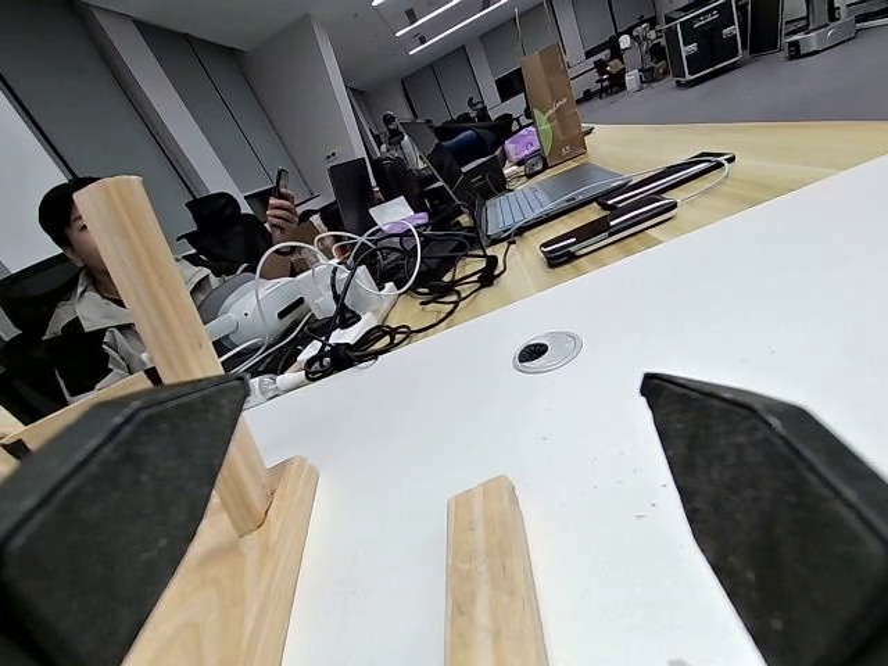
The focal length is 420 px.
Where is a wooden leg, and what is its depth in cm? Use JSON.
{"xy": [494, 627], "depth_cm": 16.3}
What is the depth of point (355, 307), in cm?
60.7
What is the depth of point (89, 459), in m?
0.06
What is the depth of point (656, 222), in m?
0.50
